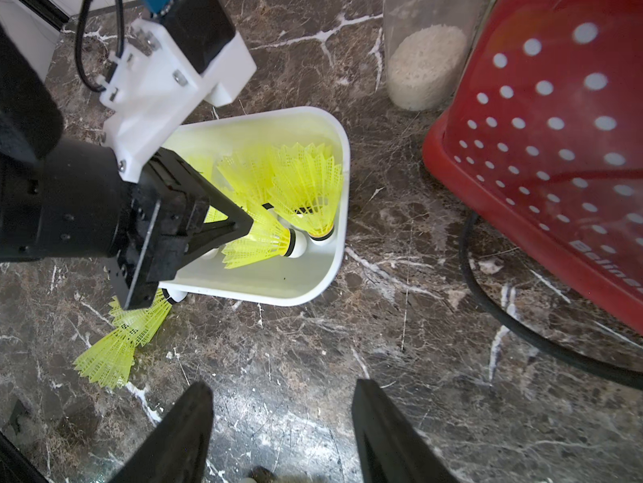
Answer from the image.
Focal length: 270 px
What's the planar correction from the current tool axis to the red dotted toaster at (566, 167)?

right 13.5 cm, up 5.9 cm

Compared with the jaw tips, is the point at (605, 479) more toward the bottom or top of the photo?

bottom

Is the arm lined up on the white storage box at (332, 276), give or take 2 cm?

no

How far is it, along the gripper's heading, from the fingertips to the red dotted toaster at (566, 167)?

approx. 6.8 cm

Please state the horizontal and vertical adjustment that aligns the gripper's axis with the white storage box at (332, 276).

right 3.6 cm, down 2.7 cm

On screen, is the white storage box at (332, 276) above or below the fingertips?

above

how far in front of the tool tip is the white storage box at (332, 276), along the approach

approx. 11.1 cm

